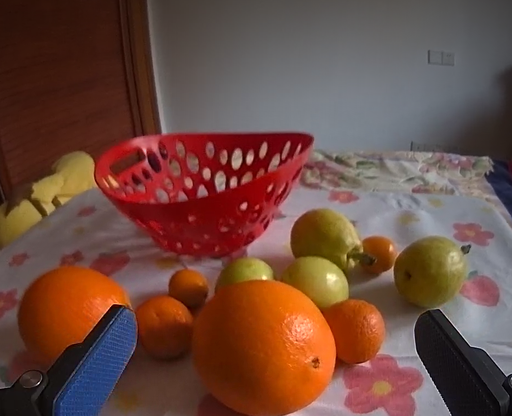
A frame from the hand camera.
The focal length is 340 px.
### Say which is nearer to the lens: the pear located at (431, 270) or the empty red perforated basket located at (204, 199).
the pear

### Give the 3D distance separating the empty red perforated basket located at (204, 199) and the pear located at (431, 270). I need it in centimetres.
roughly 18.4 centimeters

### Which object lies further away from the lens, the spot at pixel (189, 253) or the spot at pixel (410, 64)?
the spot at pixel (410, 64)

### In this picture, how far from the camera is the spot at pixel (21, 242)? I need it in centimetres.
roughly 40.5 centimeters

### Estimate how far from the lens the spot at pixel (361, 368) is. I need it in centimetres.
roughly 20.2 centimeters

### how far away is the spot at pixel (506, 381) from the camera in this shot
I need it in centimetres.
roughly 5.7 centimeters

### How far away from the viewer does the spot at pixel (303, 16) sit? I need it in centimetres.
roughly 181.3 centimeters

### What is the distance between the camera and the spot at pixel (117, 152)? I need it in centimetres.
roughly 39.1 centimeters

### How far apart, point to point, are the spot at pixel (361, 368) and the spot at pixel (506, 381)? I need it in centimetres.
roughly 16.0 centimeters

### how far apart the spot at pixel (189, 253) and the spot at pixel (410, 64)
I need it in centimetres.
roughly 195.2 centimeters

